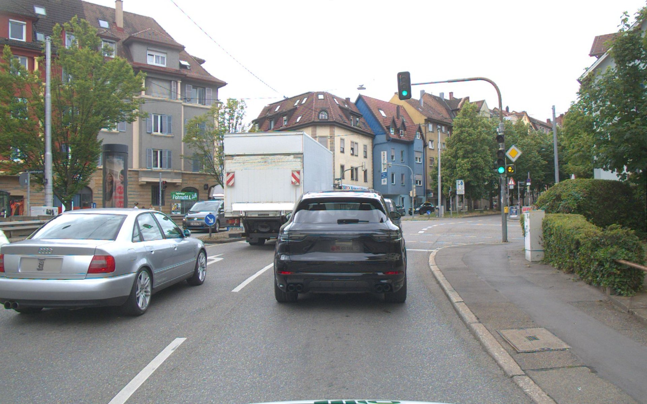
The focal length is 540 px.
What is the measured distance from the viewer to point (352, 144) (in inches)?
2854

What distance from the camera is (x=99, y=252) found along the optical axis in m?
6.44

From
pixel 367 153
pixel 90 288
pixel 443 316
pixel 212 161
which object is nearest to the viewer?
pixel 90 288

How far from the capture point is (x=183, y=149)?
54.4 m

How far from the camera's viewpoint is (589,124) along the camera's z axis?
1602 cm

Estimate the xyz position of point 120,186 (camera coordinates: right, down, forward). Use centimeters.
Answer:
(-1243, -73, 3241)

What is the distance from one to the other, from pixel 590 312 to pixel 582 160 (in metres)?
10.2

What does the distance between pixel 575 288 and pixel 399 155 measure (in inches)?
2811

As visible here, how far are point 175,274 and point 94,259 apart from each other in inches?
83.1

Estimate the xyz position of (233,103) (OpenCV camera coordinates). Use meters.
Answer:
(-8.76, -8.37, 50.20)

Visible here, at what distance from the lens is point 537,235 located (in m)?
11.7

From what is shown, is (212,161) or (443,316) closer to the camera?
(443,316)

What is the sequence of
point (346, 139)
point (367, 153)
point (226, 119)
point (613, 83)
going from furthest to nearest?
point (367, 153)
point (346, 139)
point (226, 119)
point (613, 83)

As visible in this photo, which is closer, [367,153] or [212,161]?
[212,161]

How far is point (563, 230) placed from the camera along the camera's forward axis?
9.55m

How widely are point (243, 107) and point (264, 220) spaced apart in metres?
35.0

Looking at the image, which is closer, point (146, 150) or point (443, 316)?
point (443, 316)

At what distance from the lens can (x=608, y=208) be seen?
1527cm

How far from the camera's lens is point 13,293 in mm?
6218

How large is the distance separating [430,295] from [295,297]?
2267mm

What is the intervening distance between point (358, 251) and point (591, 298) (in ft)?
11.0

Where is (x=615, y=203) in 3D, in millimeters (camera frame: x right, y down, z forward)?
(8274, 119, 15695)

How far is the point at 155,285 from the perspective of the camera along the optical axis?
764 centimetres
